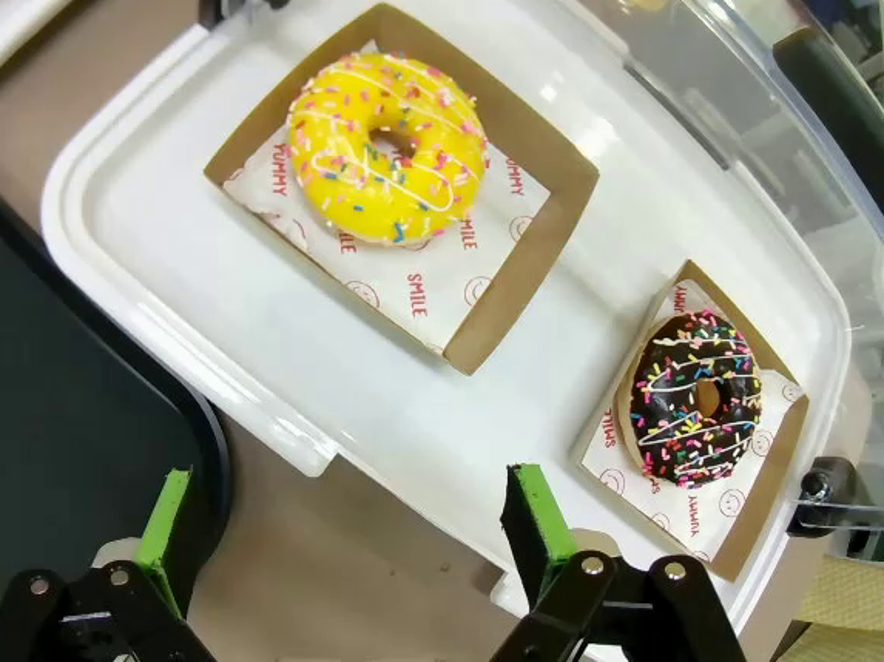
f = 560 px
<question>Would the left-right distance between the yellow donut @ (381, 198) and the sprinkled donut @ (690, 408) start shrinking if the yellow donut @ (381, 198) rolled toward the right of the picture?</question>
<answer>yes</answer>
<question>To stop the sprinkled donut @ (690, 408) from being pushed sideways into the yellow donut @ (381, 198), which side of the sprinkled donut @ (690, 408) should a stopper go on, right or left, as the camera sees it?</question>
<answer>left</answer>
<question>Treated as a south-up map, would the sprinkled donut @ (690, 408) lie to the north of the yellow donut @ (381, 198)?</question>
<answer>yes</answer>
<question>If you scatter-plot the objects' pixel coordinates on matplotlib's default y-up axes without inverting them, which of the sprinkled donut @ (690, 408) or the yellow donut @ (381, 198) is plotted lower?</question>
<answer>the yellow donut</answer>
